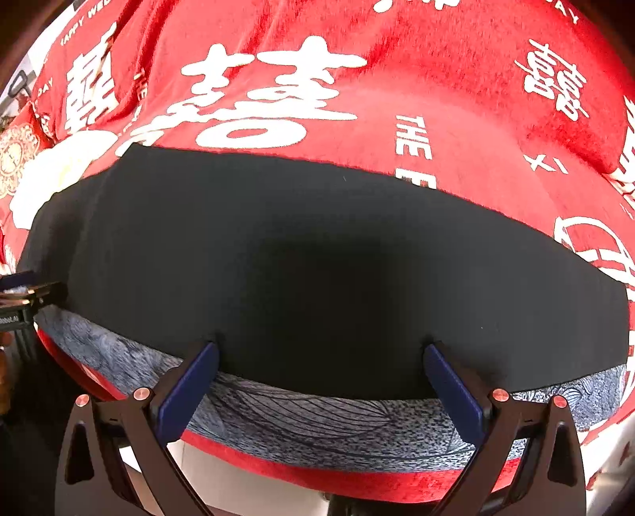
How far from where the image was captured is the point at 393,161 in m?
0.178

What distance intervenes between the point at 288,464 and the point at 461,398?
0.276 ft

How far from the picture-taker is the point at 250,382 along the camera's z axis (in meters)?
0.100

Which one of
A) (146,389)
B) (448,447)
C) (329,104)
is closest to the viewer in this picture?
(146,389)

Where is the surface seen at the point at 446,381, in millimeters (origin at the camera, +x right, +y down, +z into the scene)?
(49, 43, 79)

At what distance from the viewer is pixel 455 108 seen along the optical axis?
0.271 metres

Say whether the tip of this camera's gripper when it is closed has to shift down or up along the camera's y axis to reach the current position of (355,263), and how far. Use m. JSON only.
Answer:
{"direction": "up", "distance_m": 0.040}

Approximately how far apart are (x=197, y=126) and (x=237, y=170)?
0.171m

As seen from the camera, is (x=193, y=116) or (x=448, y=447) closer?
(x=448, y=447)

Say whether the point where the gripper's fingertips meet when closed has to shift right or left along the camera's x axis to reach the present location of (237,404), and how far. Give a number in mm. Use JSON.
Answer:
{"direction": "left", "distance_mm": 39}

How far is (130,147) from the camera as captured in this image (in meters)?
0.174

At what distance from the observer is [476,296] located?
0.110 meters

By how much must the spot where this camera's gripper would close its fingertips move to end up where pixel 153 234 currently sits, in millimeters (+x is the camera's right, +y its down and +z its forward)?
(-110, -60, 4)

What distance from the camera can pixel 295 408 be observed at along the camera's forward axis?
0.313ft

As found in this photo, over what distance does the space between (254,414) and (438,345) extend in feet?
0.290

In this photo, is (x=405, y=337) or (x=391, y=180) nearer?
(x=405, y=337)

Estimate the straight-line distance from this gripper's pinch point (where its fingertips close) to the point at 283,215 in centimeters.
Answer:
6.9

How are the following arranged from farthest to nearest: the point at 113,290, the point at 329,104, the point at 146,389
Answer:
the point at 329,104 > the point at 113,290 > the point at 146,389

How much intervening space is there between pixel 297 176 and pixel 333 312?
82 millimetres

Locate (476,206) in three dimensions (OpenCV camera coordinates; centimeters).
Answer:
(10.3, -4.1, 13.3)

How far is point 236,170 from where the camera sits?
5.72 inches

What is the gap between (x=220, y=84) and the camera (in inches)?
12.47

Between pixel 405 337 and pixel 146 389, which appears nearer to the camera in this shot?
pixel 146 389

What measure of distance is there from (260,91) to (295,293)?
0.329m

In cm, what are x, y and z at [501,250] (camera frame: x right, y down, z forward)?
(11.1, -1.2, 12.0)

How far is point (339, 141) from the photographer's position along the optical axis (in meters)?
0.193

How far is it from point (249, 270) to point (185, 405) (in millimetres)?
71
